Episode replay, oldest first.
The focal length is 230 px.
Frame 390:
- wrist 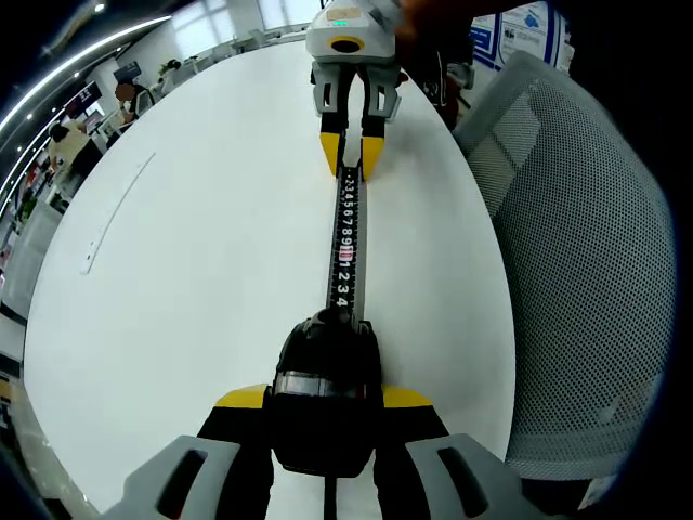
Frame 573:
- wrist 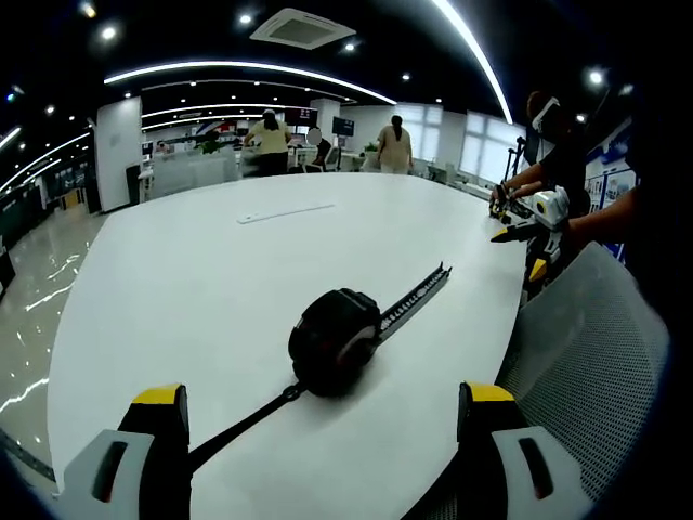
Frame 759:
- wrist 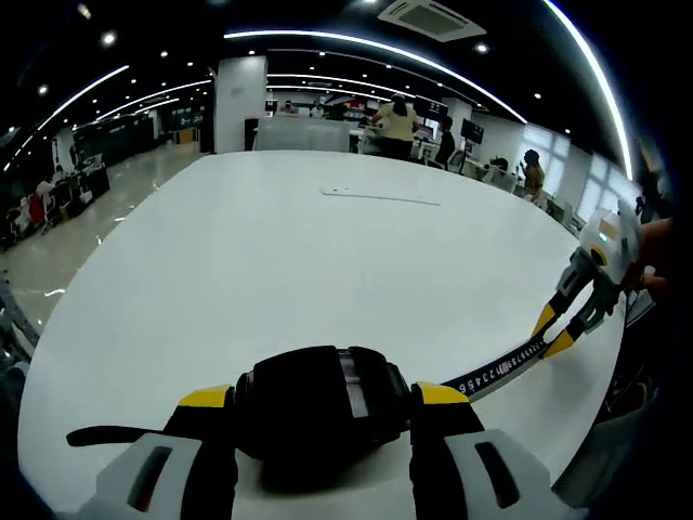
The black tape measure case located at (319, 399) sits 75 millimeters from the camera.
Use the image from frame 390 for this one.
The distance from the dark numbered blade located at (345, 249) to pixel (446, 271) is 89 millimeters.
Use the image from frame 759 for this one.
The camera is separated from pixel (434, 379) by 163 millimeters.
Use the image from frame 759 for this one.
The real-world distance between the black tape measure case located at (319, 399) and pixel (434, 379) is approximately 129 millimeters.
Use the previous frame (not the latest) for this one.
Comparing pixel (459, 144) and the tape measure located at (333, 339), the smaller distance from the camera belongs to the tape measure located at (333, 339).
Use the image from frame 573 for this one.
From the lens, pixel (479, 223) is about 755 millimeters away.
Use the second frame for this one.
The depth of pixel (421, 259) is 433 millimeters.
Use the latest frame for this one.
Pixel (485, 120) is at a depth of 4617 millimeters.
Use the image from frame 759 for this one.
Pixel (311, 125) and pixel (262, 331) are 1140 millimeters apart.
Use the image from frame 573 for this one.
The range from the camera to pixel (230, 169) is 1062 millimeters.
